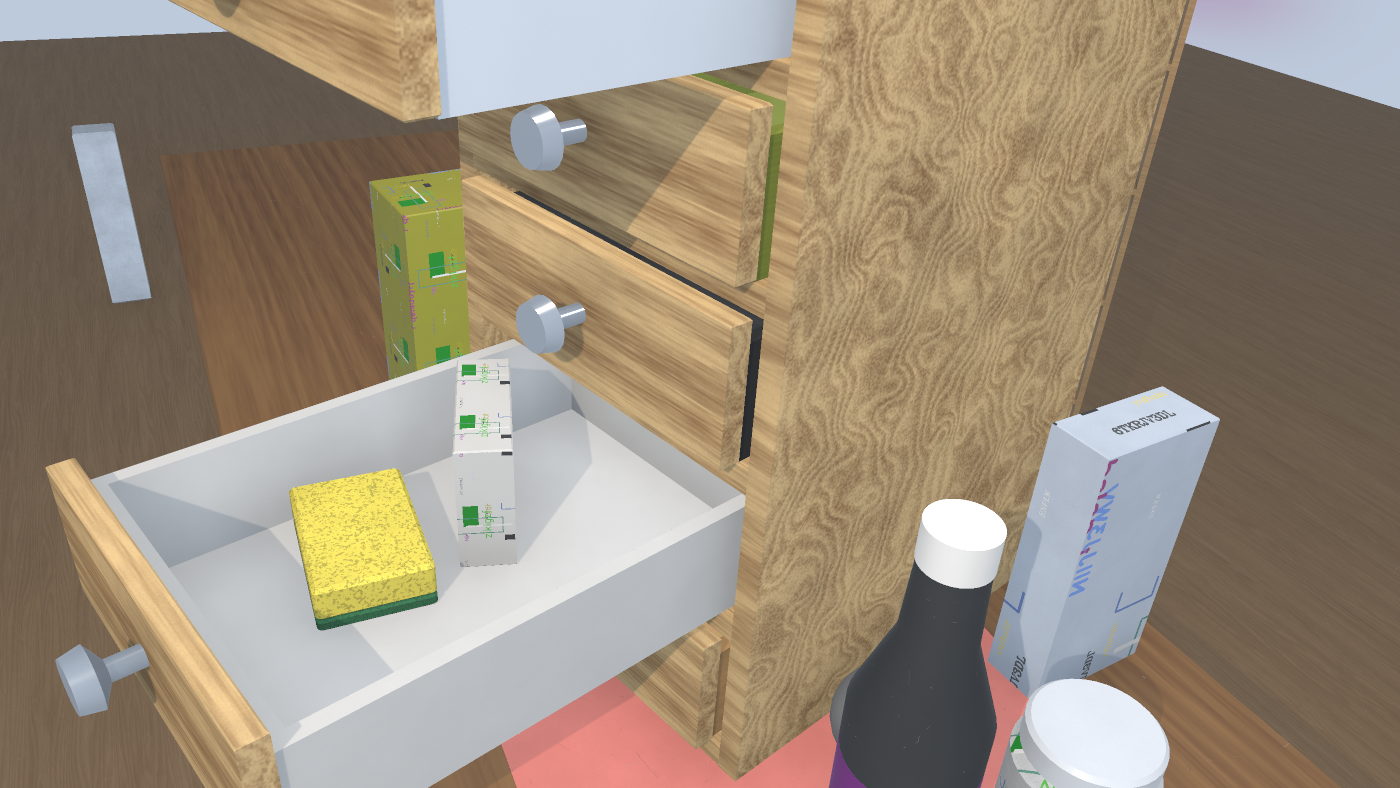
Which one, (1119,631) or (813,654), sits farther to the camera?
(1119,631)

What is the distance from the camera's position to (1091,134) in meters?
0.53

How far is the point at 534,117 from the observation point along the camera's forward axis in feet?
1.46

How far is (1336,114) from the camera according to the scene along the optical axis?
4.44m

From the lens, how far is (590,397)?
0.65 meters

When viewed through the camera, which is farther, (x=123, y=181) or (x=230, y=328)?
(x=123, y=181)

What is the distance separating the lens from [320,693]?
464 millimetres

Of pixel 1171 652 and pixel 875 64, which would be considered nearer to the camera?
pixel 875 64

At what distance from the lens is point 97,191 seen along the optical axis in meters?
2.28

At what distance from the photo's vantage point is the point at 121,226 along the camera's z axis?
91.81 inches

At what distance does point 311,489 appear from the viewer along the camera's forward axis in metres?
0.55

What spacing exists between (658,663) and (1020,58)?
340 mm

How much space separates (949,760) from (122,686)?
1408mm

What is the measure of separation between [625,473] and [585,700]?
0.13 m

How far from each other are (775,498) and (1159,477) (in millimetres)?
232

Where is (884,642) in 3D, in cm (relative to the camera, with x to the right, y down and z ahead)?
(7.2, 9.7, 42.1)

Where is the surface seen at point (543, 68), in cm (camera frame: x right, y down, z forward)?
(-4.7, -9.8, 32.4)
